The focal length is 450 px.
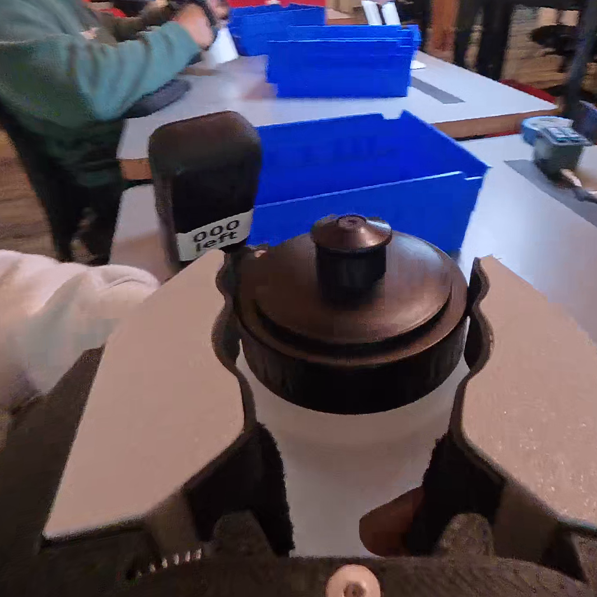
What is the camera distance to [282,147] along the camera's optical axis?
22.34 inches

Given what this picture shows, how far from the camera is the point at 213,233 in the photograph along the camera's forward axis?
0.751ft

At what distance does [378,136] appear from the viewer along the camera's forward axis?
58.9cm

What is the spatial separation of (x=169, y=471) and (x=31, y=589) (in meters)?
0.019

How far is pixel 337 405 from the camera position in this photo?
0.113 m

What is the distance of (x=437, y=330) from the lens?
0.109 meters

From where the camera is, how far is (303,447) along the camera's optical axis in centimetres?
31.5

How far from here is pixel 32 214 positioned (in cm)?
232.2

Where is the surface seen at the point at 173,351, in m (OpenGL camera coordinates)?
(-0.024, -0.010, -0.093)

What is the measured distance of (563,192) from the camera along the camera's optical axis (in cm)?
57.9

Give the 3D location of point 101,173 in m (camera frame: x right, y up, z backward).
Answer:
(-0.410, 0.272, -1.013)

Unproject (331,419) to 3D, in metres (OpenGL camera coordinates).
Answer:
(0.026, -0.084, -0.322)

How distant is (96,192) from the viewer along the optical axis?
3.500ft

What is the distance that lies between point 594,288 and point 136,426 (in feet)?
1.551
